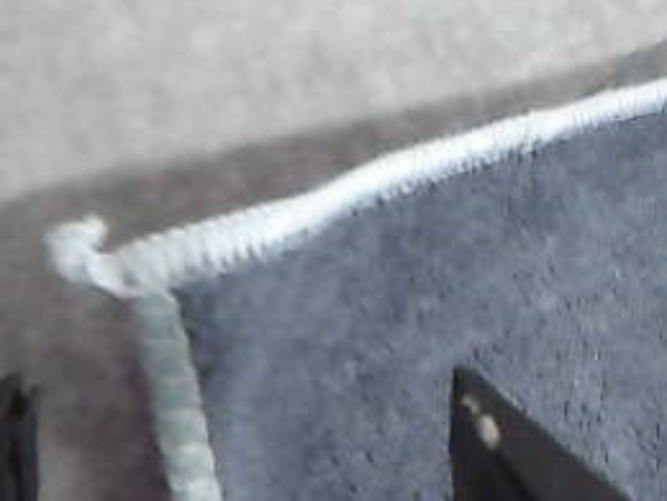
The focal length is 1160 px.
I want to know how far pixel (278, 286) is from pixel (19, 127). Measure in meters.

0.043 m

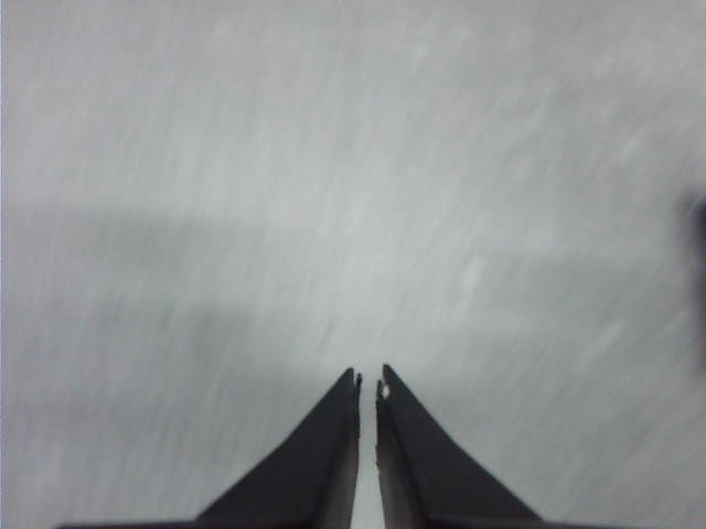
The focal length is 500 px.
I want to know how far pixel (654, 239) is from pixel (215, 260). Measure in meters.

0.250 m

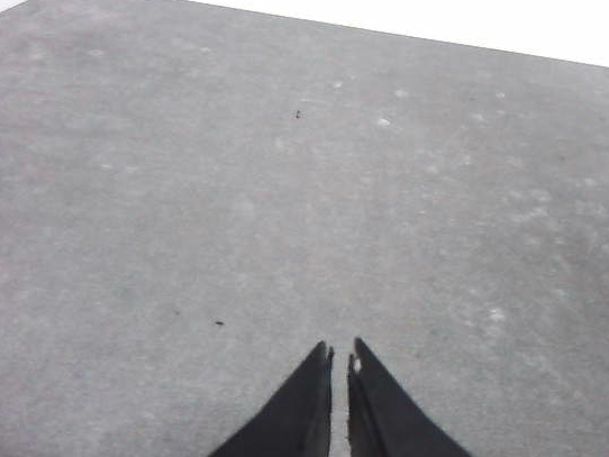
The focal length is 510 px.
I want to know how far pixel (205, 327) is from pixel (128, 322). Measure in meters.

0.036 m

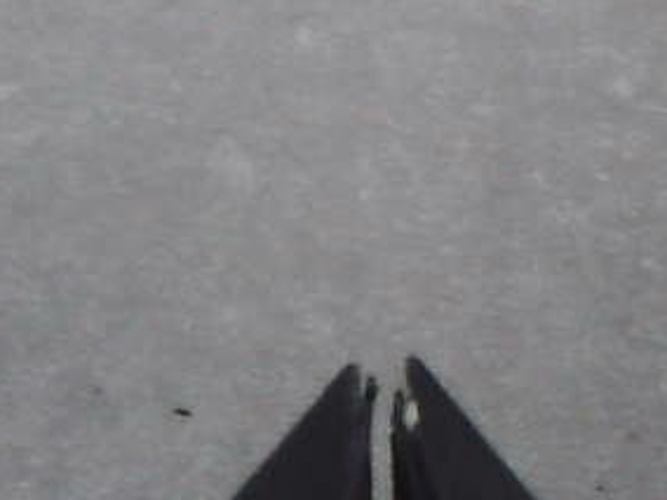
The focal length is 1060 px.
I want to know how far pixel (99, 414) is from pixel (22, 125). Measure in meters.

0.126 m

